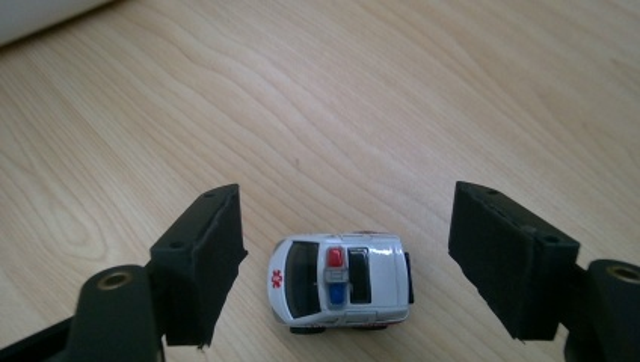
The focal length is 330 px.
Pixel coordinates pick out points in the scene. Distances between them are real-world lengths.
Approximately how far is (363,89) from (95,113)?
0.518 feet

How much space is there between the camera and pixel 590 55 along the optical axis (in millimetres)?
212

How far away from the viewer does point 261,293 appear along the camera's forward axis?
16.1 centimetres

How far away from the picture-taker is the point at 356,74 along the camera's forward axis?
0.665 feet

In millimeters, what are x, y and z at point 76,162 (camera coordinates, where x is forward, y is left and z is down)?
(180, 134, -11)

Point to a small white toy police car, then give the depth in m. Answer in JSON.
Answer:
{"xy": [341, 281], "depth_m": 0.127}

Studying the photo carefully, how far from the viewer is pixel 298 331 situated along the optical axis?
147mm

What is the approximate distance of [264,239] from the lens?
0.169 metres

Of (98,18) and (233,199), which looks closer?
(233,199)

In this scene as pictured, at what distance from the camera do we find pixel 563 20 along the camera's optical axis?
0.221 meters

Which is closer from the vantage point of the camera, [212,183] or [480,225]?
[480,225]

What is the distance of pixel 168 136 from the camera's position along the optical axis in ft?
0.612

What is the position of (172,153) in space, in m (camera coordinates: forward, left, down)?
(0.183, 0.082, -0.016)

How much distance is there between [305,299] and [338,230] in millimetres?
48

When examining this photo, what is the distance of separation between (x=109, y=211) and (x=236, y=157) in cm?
7.1

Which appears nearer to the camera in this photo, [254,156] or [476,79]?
[254,156]

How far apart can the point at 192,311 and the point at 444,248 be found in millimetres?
136

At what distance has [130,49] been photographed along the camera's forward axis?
0.206 metres
